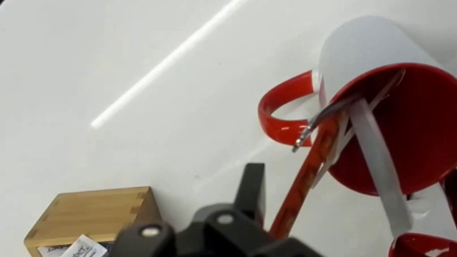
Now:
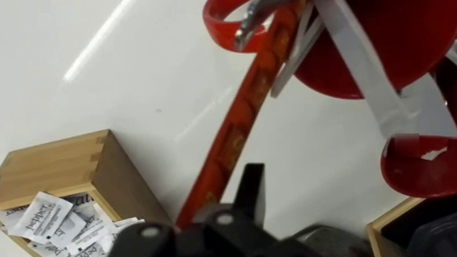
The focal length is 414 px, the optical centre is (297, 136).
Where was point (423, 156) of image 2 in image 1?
[427, 253]
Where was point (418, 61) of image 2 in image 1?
[429, 172]
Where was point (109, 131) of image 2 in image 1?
[149, 189]
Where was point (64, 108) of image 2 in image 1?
[116, 163]
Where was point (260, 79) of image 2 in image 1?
[309, 174]
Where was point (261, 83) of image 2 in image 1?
[309, 177]
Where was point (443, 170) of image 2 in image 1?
out of view
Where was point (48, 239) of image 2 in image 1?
out of view
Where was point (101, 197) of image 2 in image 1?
hidden
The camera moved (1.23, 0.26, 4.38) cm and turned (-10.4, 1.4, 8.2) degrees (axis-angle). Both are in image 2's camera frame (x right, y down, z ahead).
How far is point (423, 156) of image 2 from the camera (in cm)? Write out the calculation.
Same point in image 1: (427, 253)
Lens distortion: small
Without the rotation = (427, 253) rotated by (10.4, -1.4, -8.2) degrees = (422, 157)
Shift in x = 422 - 423 = -1 px, too small to triangulate
Estimated depth ≈ 29.8 cm
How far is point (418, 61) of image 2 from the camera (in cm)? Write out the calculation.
Same point in image 1: (429, 172)
Lens distortion: small
Without the rotation = (429, 172) rotated by (10.4, -1.4, -8.2) degrees = (417, 78)
Shift in y = 78 - 61 = 17 px
Pixels from centre = 78 - 136 = -58 px
Depth = (focal length * move down - pixels from centre * move ahead) / shift = (414 * 0.26 - (-58) * 4.38) / 17 = (107.64 - (-254.04)) / 17 = 361.68 / 17 = 21.3 cm
